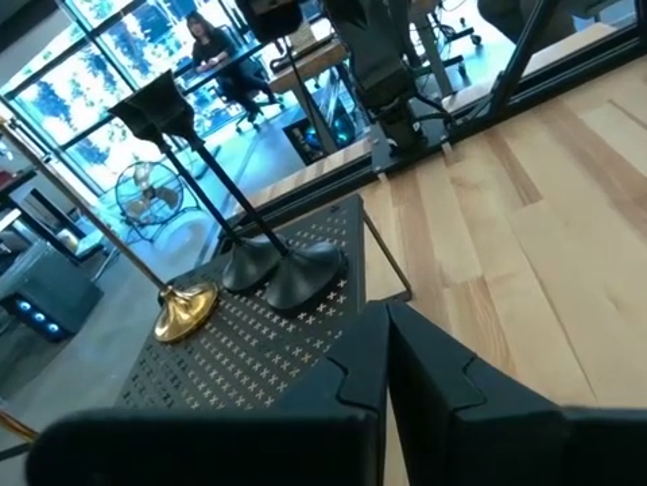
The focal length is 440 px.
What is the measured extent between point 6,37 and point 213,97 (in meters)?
1.983

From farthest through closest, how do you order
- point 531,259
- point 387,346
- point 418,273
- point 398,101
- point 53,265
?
1. point 53,265
2. point 398,101
3. point 418,273
4. point 531,259
5. point 387,346

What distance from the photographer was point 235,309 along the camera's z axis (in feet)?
1.210

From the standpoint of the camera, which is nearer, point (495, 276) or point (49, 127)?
point (495, 276)

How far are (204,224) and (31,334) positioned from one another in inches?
69.06

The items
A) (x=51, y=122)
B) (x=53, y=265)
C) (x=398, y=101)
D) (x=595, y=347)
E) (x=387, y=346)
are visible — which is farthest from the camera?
(x=51, y=122)

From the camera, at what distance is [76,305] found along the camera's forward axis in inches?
136.57

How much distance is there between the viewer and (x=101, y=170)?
457.2 cm

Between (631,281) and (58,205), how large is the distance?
478.7 centimetres

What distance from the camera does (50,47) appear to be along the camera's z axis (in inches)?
166.58

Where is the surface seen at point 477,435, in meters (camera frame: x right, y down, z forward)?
(0.018, 0.022, 0.049)

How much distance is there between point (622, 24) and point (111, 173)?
4.736 meters

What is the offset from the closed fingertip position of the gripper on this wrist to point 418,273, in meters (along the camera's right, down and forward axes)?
(0.094, 0.015, 0.393)

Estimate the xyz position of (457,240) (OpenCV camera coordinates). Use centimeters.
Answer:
(15.9, -0.2, 50.8)

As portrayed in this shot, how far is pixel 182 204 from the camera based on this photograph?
4043 millimetres

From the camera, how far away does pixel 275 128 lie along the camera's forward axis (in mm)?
4131

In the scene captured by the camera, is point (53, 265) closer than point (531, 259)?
No

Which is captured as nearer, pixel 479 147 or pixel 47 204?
pixel 479 147

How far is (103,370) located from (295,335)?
2.755 meters

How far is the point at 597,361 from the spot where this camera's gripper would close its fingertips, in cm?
28.8

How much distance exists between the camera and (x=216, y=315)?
381mm

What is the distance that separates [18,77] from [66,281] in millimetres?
2285

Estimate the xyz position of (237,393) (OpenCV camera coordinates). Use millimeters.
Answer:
(-55, 97, 284)

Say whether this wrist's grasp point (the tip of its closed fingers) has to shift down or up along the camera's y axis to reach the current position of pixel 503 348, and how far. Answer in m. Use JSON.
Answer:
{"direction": "down", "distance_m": 0.071}

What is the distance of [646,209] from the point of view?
393mm

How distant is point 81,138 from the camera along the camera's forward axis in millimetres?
4453

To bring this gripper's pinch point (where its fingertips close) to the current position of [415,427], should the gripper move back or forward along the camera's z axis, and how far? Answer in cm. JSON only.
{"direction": "back", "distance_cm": 3.3}
